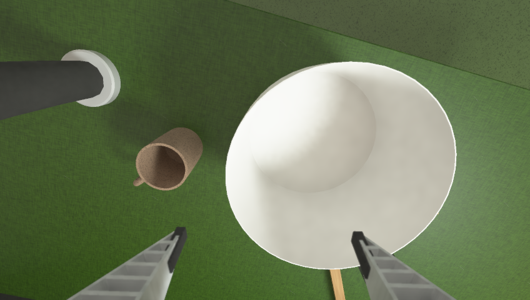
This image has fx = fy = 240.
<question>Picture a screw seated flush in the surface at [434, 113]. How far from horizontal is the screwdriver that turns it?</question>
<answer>1 deg</answer>
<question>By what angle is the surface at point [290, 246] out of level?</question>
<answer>88 deg</answer>
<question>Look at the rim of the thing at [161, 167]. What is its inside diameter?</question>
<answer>0.07m</answer>
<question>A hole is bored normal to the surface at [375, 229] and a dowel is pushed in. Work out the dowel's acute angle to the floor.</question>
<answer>2 deg</answer>
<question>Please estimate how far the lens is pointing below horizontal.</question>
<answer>70 deg</answer>
